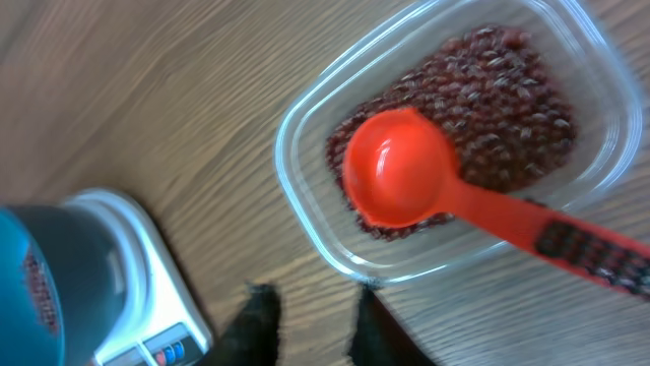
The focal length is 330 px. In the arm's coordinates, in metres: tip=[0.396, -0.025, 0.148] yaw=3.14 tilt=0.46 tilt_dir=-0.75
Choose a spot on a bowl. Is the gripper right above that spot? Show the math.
Bowl: at (599, 87)
Where the gripper would land: (383, 224)
Gap right in the picture ≈ 0.092 m
Gap up in the picture ≈ 0.069 m
Picture right, in the arm's axes = (cos(yaw), sin(yaw)) = (cos(3.14), sin(3.14)) = (-1.000, 0.002)
Picture up, in the arm's axes = (-sin(yaw), cos(yaw)) = (-0.002, -1.000)
Move = gap right * picture right + gap up * picture up = 0.092 * (-1.000, 0.002) + 0.069 * (-0.002, -1.000) = (-0.092, -0.069) m
Goal = tip + move = (0.396, -0.025) + (-0.092, -0.069) = (0.304, -0.094) m
Distance to move = sqrt((-0.092)^2 + (-0.069)^2) = 0.115 m
Lined up (within 0.02 m)? 0.115 >= 0.02, so no
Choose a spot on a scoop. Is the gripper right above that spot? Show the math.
Scoop: at (404, 186)
Where the gripper would land: (383, 224)
Gap right in the picture ≈ 0.010 m
Gap up in the picture ≈ 0.021 m
Picture right, in the arm's axes = (cos(yaw), sin(yaw)) = (cos(3.14), sin(3.14)) = (-1.000, 0.002)
Picture up, in the arm's axes = (-sin(yaw), cos(yaw)) = (-0.002, -1.000)
Move = gap right * picture right + gap up * picture up = 0.010 * (-1.000, 0.002) + 0.021 * (-0.002, -1.000) = (-0.010, -0.021) m
Goal = tip + move = (0.396, -0.025) + (-0.010, -0.021) = (0.386, -0.046) m
Distance to move = sqrt((-0.010)^2 + (-0.021)^2) = 0.023 m
Lined up (within 0.02 m)? 0.023 >= 0.02, so no
